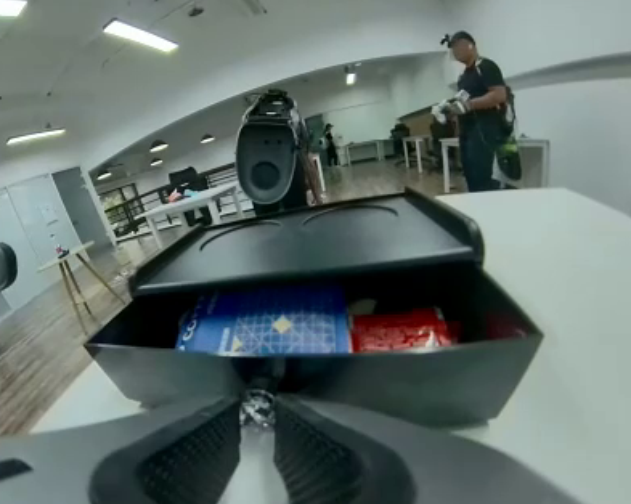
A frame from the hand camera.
Query: I need to know: is point (68, 366) nearer the camera than point (121, 161) is? True or false?
Result: True.
Query: Along the viewing direction, how far away is point (53, 138)? Reply in plain English.
Result: 307 cm.
Query: How far from the camera would you say point (84, 361) is? Reply in plain English.
Result: The camera is 113 cm from point (84, 361).
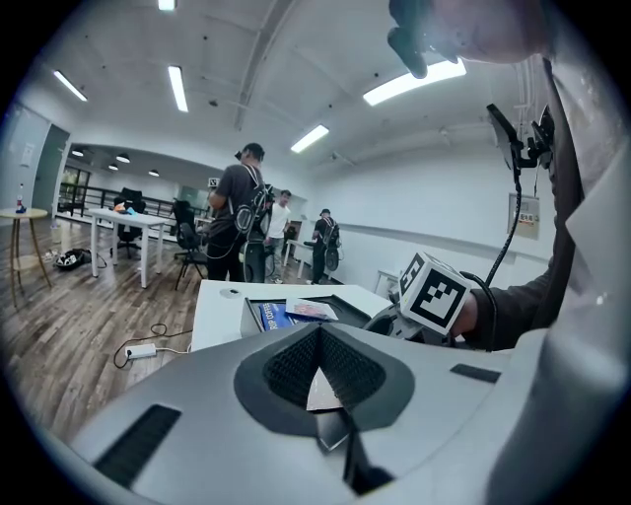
Query: I need to know: is point (236, 192) nearer the camera than point (298, 189) is? True or false?
Result: True.
Query: Along the viewing direction, how far away is point (409, 220)? Reply in plain English.
Result: 225 cm.
Query: How far from the camera would you say point (369, 238) is? Reply in plain English.
Result: The camera is 291 cm from point (369, 238).
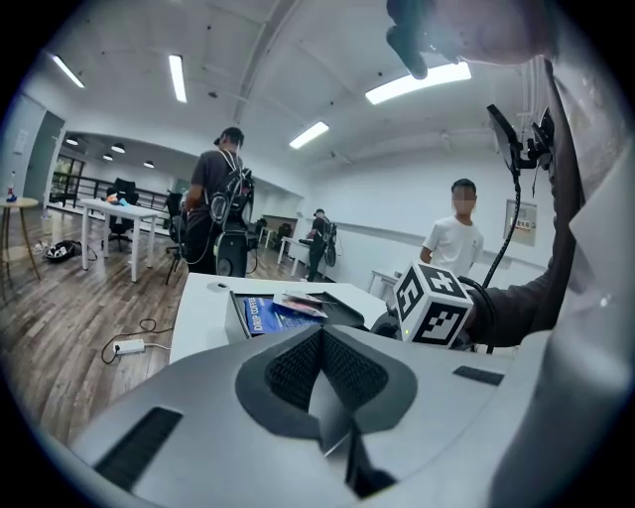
Query: I need to know: is point (391, 219) nearer the camera than point (266, 272) is? True or false?
Result: True.
Query: Along the viewing direction, how far away is point (289, 157)? Reply in plain English.
Result: 390 cm.
Query: How far from the camera would you say point (294, 314) is? Reply in plain English.
Result: The camera is 24 cm from point (294, 314).
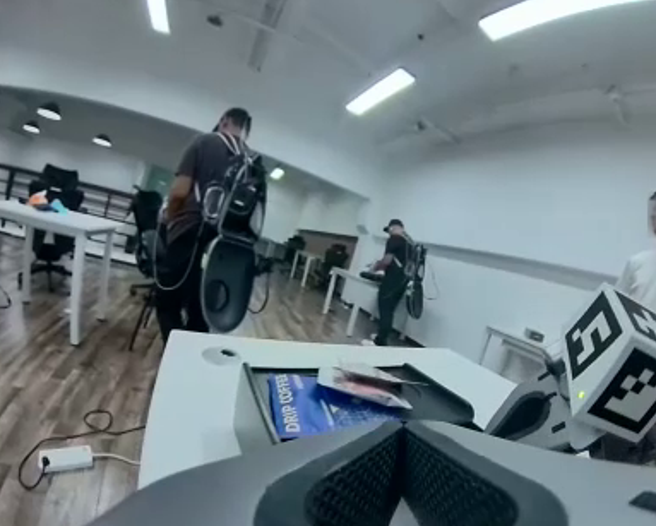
Query: I need to know: is point (458, 76) nearer the camera than point (399, 333) is? True or false?
Result: True.
Query: Along the viewing direction, how far away is point (542, 209)? Reply in plain English.
Result: 197 cm.
Query: How far from the camera would you say point (297, 199) is? Reply in plain English.
Result: The camera is 570 cm from point (297, 199).
